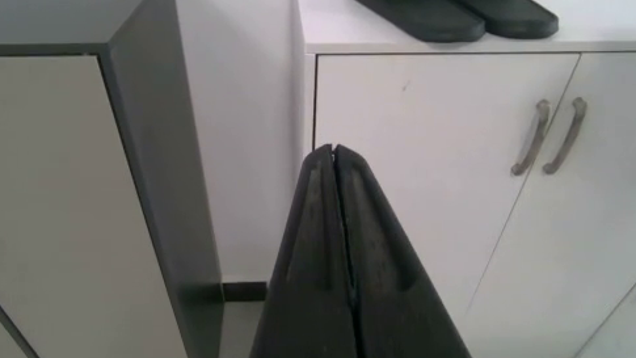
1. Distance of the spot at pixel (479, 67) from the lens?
The camera is 15.7 in from the spot at pixel (479, 67).
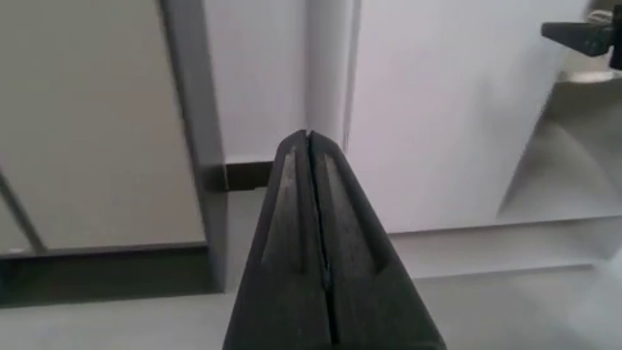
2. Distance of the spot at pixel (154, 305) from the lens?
The camera is 24.5 in from the spot at pixel (154, 305).
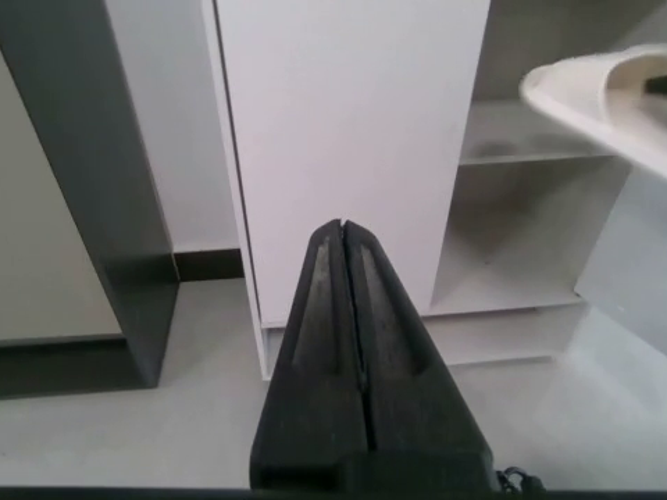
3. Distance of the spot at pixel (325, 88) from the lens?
The camera is 16.4 in from the spot at pixel (325, 88).
